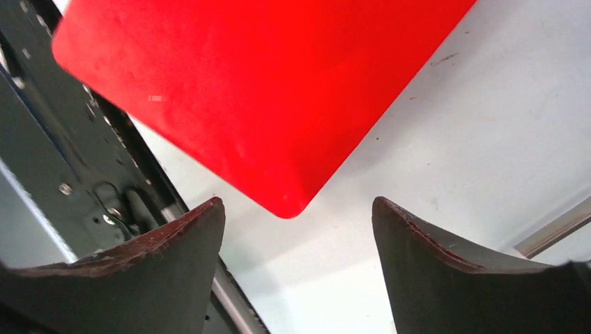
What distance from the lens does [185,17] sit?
0.613ft

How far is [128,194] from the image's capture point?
0.936ft

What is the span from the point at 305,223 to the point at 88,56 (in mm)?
213

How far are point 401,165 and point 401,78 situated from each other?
0.334ft

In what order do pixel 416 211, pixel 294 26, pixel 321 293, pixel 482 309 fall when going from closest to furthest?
pixel 482 309
pixel 294 26
pixel 416 211
pixel 321 293

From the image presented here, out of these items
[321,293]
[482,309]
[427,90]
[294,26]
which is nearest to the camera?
[482,309]

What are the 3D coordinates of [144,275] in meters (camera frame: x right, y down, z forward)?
(-0.039, 0.027, 0.075)

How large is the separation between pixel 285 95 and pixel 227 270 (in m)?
0.20

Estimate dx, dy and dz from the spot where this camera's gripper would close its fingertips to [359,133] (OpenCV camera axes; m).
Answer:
(0.040, -0.040, 0.045)

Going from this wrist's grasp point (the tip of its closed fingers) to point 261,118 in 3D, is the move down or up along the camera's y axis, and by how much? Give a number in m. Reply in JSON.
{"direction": "up", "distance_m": 0.050}

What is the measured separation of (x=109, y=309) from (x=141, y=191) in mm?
253

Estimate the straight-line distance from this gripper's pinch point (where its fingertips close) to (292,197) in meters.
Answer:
0.06

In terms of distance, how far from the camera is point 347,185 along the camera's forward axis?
274 mm

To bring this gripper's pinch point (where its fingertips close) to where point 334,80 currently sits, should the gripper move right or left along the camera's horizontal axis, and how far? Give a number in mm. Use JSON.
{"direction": "right", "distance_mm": 23}

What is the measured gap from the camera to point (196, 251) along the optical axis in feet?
0.36

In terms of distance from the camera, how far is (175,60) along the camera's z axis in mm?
193

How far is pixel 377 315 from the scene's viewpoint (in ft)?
0.99

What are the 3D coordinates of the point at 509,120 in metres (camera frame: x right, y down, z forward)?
(0.178, -0.040, 0.250)

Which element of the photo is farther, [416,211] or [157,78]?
[416,211]

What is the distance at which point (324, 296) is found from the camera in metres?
0.30

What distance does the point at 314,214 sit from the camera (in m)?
0.28

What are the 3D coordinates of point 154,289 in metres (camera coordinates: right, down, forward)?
(-0.039, 0.033, 0.080)

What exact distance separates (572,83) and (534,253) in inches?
5.90

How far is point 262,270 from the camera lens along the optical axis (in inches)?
11.87

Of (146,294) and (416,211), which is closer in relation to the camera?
(146,294)

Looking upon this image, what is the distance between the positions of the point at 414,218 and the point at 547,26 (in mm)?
235

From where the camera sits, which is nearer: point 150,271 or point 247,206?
point 150,271
